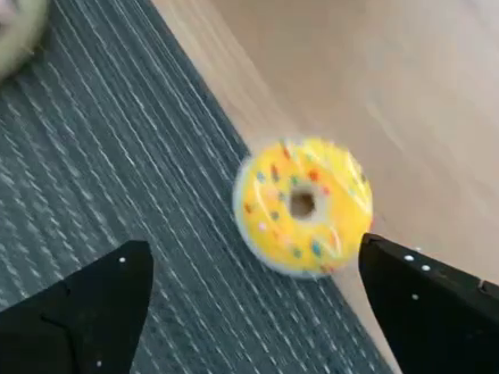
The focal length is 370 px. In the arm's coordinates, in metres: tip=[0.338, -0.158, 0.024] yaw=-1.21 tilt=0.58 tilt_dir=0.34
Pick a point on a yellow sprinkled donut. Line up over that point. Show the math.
Yellow sprinkled donut: at (302, 205)
Spot straight below the gripper: (253, 252)
Offset right in the picture ≈ 0.016 m
Offset up in the picture ≈ 0.015 m
Picture right, in the arm's axes = (cos(yaw), sin(yaw)) = (cos(-1.21), sin(-1.21)) = (0.353, -0.936)
Picture up, in the arm's axes = (-sin(yaw), cos(yaw)) = (0.936, 0.353)
Move = offset right * picture right + offset up * picture up = 0.016 * (0.353, -0.936) + 0.015 * (0.936, 0.353) = (0.020, -0.010) m
New position = tip + move = (0.338, -0.158) + (0.020, -0.010) = (0.358, -0.168) m
Distance to move = sqrt(0.020^2 + (-0.010)^2) = 0.022 m
Lined up before moving (within 0.02 m)? 0.022 >= 0.02, so no
